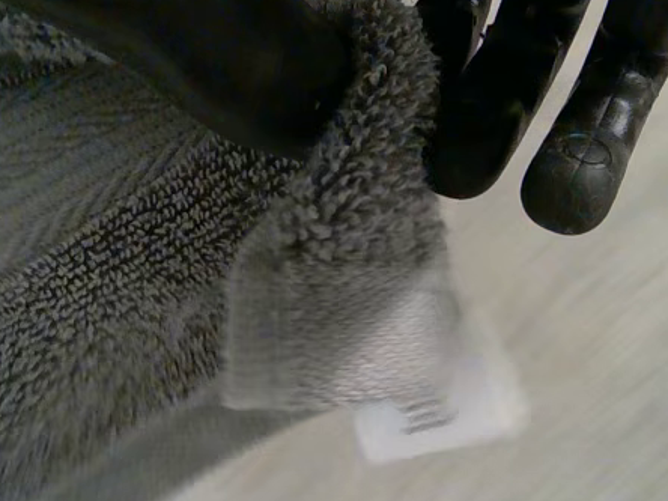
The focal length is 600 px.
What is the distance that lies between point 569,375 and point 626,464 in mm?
99

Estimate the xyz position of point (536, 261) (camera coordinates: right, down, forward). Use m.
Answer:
(0.187, 0.010, 0.535)

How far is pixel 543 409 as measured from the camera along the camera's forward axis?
1.774ft

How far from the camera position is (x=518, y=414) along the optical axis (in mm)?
544

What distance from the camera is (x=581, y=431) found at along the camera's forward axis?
1.762 ft

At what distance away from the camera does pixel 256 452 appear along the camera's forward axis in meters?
0.586

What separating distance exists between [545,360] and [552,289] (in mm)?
66

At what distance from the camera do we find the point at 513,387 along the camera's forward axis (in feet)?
1.783

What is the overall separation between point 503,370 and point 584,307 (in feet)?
0.312

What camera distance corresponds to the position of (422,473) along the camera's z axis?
561 mm

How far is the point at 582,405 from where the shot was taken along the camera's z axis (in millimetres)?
536

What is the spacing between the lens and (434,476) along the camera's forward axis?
1.835 feet

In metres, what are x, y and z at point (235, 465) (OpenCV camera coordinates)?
(-0.095, 0.209, 0.590)

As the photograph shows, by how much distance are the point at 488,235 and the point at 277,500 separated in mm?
325

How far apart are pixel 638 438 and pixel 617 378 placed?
5.9cm

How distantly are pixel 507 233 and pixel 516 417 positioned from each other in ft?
0.564

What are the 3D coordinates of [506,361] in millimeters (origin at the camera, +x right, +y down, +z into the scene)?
(161, 104, 543)

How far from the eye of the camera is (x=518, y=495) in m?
0.548
